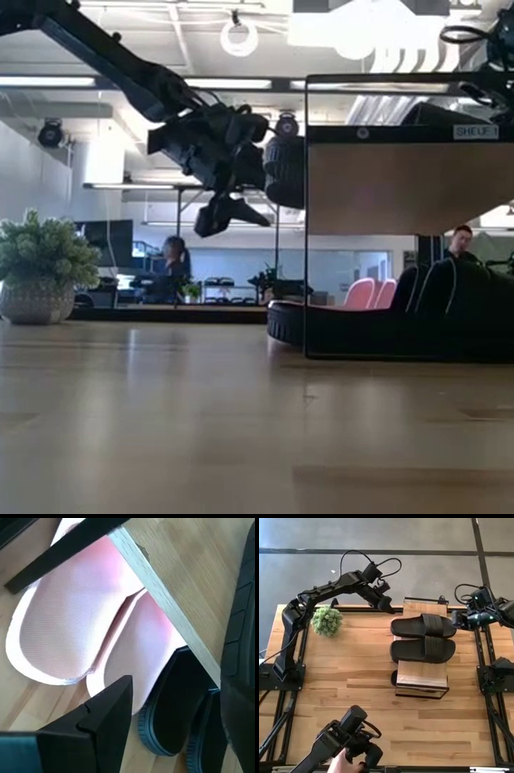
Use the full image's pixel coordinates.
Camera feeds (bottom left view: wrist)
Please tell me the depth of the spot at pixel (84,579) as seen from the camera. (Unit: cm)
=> approximately 23.9 cm
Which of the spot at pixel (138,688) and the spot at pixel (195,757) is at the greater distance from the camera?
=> the spot at pixel (195,757)
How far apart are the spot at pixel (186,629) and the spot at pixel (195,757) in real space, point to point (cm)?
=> approximately 24.8 cm
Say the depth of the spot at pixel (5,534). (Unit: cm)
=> approximately 21.3 cm
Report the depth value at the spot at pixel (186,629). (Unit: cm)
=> approximately 13.8 cm
